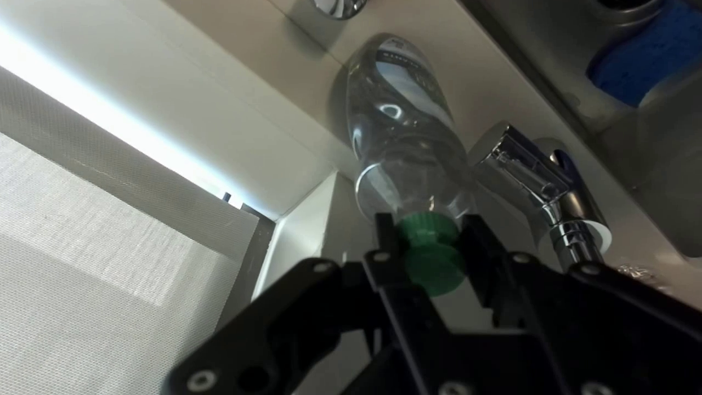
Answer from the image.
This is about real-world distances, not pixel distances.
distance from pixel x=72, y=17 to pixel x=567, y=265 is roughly 0.370 metres
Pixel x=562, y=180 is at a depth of 0.318 metres.
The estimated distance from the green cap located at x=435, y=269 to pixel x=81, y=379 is 0.191 metres.
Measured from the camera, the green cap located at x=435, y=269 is 0.153 metres away.
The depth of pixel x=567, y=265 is 0.296 metres.
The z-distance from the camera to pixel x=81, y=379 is 0.208 metres.
